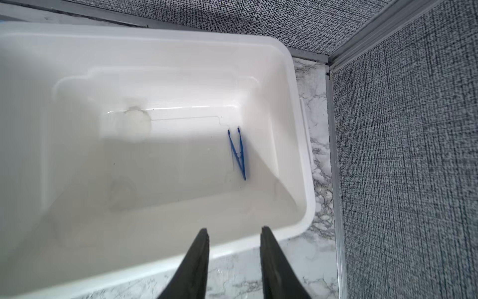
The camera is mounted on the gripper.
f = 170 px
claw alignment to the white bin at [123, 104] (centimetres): 19.6 left, 0.9 up
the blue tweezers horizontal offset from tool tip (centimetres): 2.5 right
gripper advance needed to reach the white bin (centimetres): 24.8
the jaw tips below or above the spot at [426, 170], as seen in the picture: below
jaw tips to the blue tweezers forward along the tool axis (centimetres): 24.4
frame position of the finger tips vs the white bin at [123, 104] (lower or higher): lower
